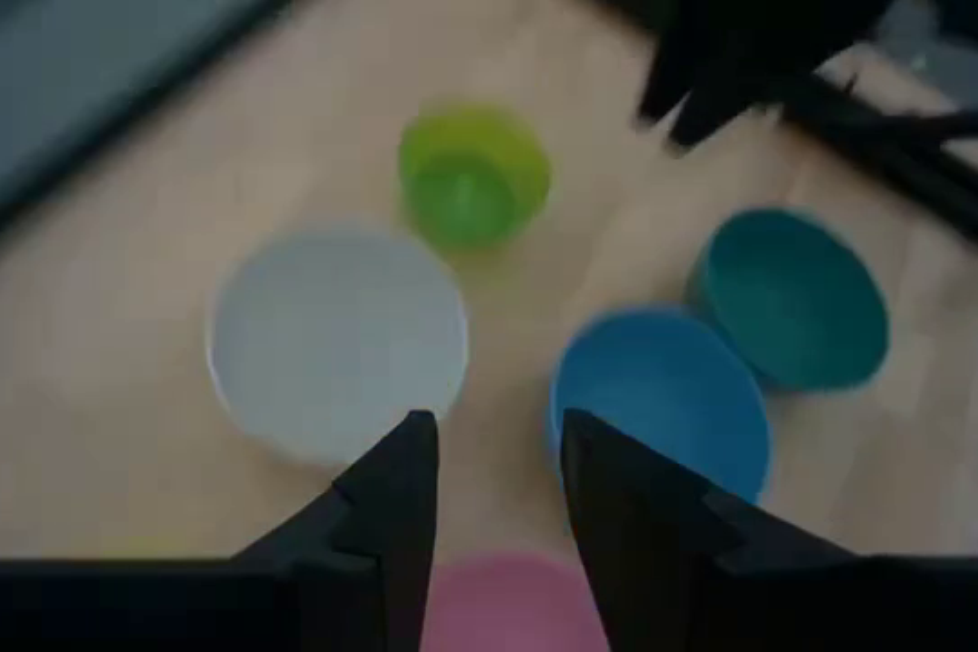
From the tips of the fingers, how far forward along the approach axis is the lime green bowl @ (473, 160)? roughly 417 mm
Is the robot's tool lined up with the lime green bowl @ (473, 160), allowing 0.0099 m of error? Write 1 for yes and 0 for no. 0
